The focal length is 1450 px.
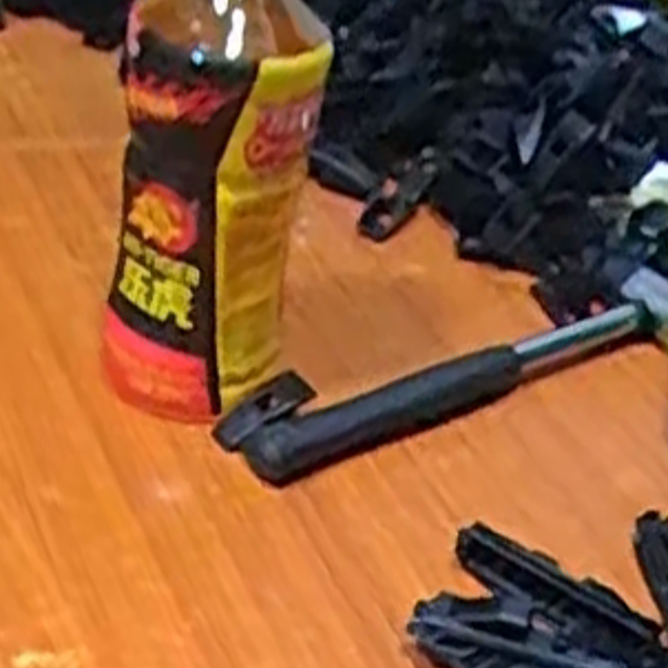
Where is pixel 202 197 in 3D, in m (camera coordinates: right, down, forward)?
(-0.047, -0.049, 0.526)

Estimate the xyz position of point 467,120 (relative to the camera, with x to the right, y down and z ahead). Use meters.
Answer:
(0.070, -0.111, 0.770)

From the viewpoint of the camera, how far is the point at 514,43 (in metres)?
0.806

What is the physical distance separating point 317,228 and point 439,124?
103mm

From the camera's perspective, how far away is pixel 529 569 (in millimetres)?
497

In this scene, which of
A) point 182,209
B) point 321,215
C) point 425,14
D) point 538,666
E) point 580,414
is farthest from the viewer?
point 425,14

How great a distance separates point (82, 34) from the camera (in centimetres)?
88.9

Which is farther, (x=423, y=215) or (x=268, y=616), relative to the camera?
(x=423, y=215)

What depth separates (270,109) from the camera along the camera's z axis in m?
0.506

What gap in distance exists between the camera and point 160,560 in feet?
1.640

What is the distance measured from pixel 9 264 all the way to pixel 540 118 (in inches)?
11.05

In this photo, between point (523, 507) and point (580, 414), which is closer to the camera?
point (523, 507)

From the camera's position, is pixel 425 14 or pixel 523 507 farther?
pixel 425 14

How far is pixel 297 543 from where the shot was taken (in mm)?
524

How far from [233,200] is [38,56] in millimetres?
392

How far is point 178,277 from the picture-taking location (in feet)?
1.792

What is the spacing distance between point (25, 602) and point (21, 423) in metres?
0.096

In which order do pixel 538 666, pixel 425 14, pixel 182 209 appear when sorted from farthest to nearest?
pixel 425 14 > pixel 182 209 > pixel 538 666

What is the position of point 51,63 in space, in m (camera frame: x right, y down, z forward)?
(-0.167, -0.160, 0.874)

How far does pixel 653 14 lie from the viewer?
81.7 centimetres

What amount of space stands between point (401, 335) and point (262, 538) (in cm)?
16.1

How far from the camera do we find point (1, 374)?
58.8cm

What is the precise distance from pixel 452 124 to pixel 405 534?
0.986ft
